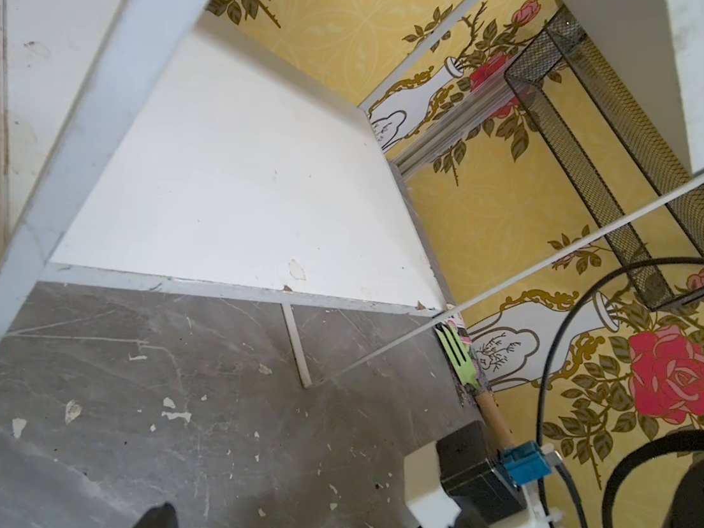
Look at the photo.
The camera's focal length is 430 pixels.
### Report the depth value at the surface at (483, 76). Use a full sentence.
Measured from the camera, the surface at (483, 76) is 870 millimeters away.

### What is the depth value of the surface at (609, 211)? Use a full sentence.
The camera is separated from the surface at (609, 211) by 719 millimeters.

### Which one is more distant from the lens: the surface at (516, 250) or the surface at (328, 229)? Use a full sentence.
Depth comparison of the surface at (516, 250) and the surface at (328, 229): the farther is the surface at (516, 250).

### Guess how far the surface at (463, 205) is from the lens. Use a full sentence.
The z-distance from the camera to the surface at (463, 205) is 911 millimeters.

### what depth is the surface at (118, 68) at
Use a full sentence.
The distance between the lens and the surface at (118, 68) is 79 millimeters.

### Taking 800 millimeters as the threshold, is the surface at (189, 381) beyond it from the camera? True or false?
False.

